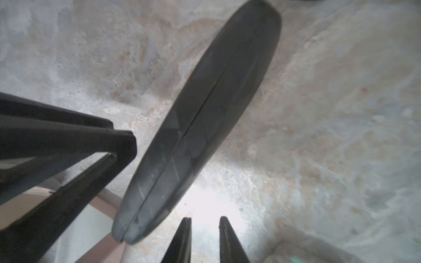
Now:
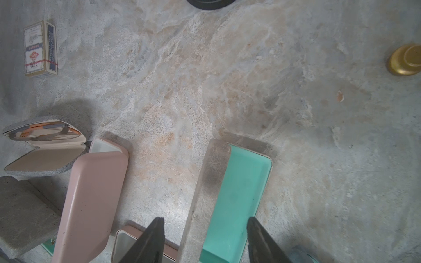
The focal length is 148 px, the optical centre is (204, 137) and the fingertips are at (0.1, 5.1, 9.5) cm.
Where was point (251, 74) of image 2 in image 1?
[355, 145]
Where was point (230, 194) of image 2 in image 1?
out of view
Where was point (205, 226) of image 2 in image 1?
out of view
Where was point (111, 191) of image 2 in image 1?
out of view
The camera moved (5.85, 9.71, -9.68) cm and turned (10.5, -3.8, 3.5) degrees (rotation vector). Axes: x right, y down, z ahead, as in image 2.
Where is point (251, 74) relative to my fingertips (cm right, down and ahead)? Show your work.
Same point in image 1: (355, 145)
Lens distortion: small
Corrected for the turn = (355, 145) rotated by (-10.5, 3.8, -3.5) degrees = (381, 164)
Shift in x = 381 - 251 = 130 px
Pixels from centre = 381 - 204 = 177 px
Depth = (focal length * move right - pixels from centre * move ahead) / shift = (148 * 5.85 - 177 * (-9.68)) / 130 = (865.8 - (-1713.36)) / 130 = 2579.16 / 130 = 19.8 cm
Right of the camera ≈ 6.3 cm
Down from the camera ≈ -7.9 cm
Offset = (right, down, depth) - fingertips = (6.3, -7.9, 19.8) - (0.1, 5.1, 9.5) = (6.2, -13.0, 10.3) cm
Would the fingertips close on that exact spot? no
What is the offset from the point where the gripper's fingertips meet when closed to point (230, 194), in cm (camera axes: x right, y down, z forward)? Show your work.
Same point in image 1: out of view, so can't triangulate
Estimated depth ≈ 19.5 cm
Right of the camera ≈ 3.4 cm
Down from the camera ≈ 7.0 cm
Offset = (right, down, depth) - fingertips = (3.4, 7.0, 19.5) - (0.1, 5.1, 9.5) = (3.3, 1.9, 10.0) cm
Would the fingertips close on that exact spot? no
